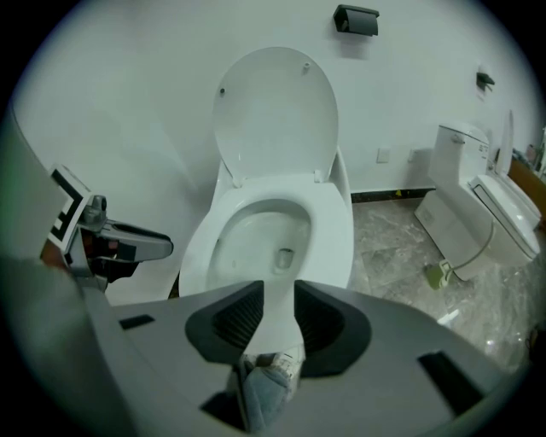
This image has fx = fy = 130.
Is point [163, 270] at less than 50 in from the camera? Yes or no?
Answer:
Yes.
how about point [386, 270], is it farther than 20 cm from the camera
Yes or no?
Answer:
Yes.
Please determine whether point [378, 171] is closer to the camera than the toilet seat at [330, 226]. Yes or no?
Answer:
No.
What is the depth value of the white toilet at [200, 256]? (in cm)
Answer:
25.5 cm.
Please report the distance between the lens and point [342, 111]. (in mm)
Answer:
477 mm.
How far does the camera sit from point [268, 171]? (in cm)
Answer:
39.3 cm.
